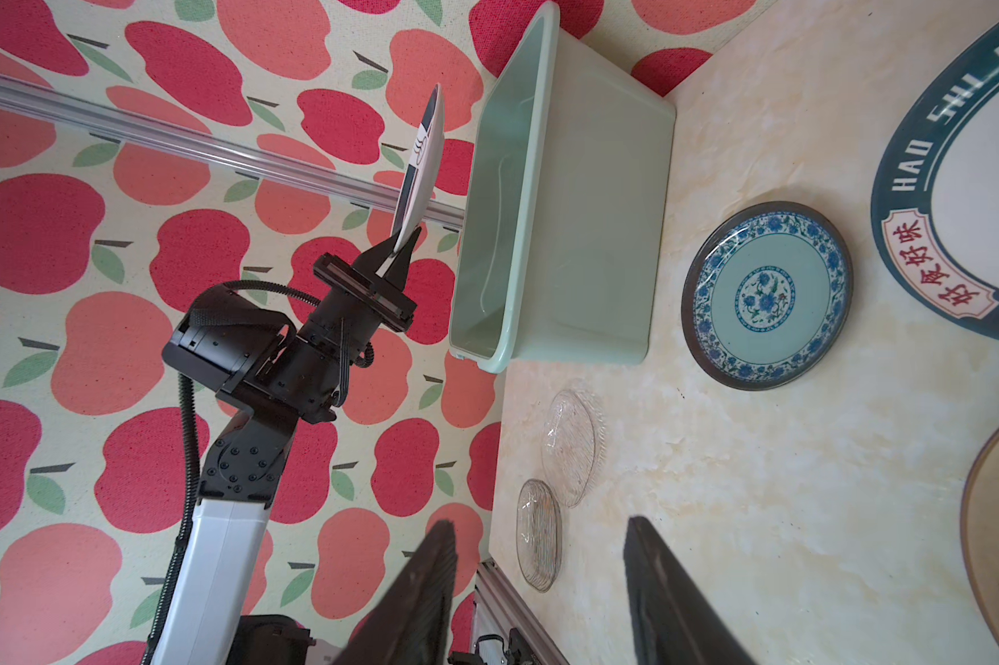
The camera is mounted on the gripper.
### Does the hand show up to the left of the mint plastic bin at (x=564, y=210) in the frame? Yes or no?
Yes

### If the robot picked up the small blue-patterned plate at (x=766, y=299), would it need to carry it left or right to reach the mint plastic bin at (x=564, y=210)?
left

